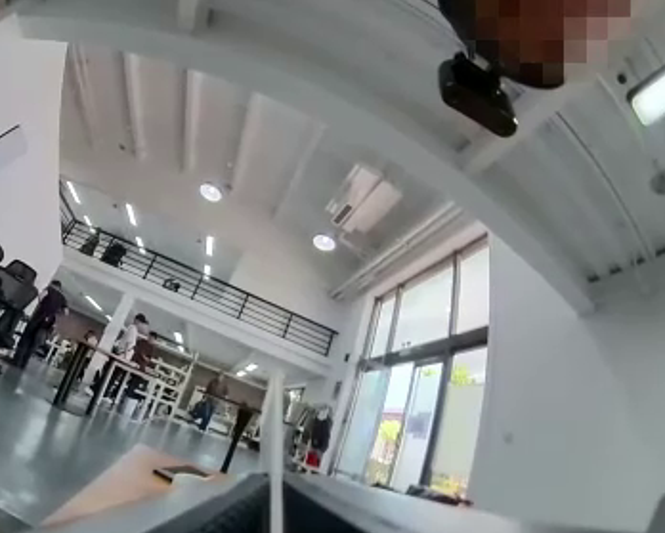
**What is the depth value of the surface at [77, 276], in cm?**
449.4 cm

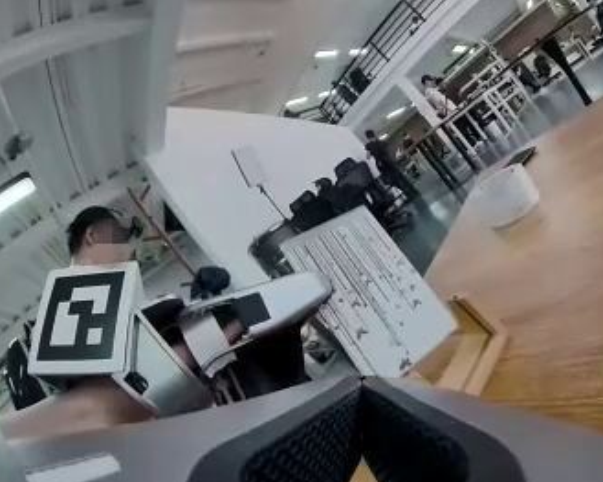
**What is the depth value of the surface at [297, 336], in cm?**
20.2 cm

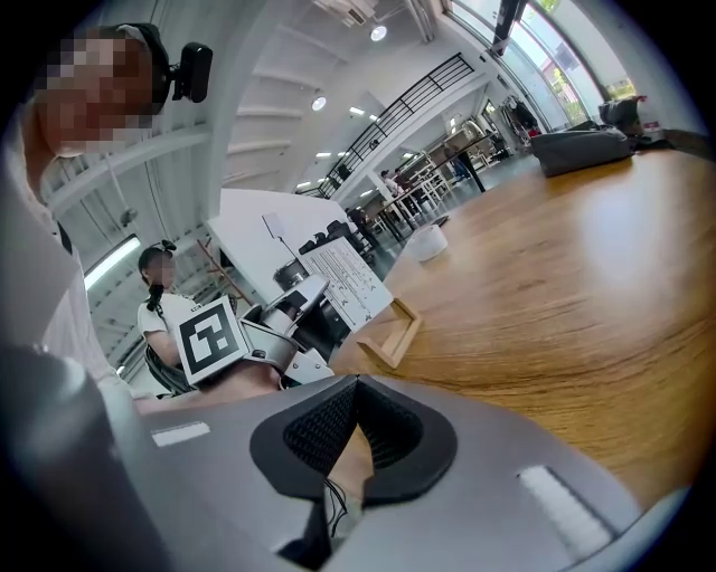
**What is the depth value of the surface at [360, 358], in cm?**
30.4 cm

